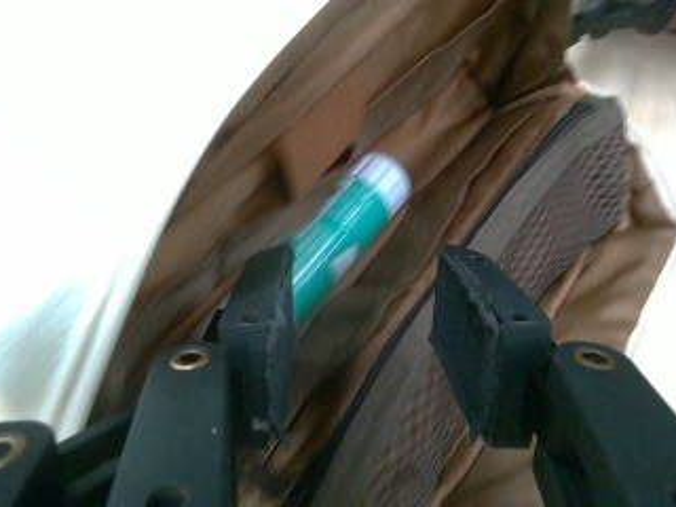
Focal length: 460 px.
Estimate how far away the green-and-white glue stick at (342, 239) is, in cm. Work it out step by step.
Actual span ≈ 2.0 cm
Opposite edges: (316, 217), (360, 254)
Span in the image = √((360 − 316)² + (254 − 217)²) = 57 px
Depth = focal length × actual span / span in the image = 460 × 2.0 / 57 = 16.1 cm
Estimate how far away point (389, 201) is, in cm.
17.0
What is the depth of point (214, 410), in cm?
6.0
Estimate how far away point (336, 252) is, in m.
0.158
